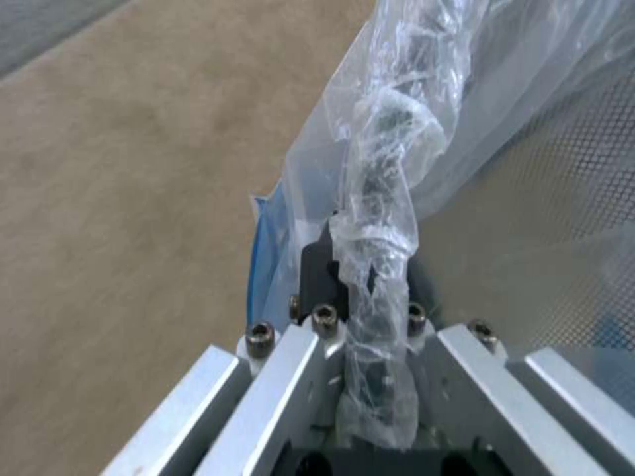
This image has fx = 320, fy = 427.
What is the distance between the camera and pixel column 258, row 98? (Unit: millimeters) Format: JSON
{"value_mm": 615}

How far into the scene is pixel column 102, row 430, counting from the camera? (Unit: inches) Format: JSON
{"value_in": 14.2}

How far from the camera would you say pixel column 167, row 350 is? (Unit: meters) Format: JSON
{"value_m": 0.410}

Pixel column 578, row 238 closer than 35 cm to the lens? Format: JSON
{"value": true}

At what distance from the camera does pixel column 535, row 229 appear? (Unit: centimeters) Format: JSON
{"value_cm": 20.6}

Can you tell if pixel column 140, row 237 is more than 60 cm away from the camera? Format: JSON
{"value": false}

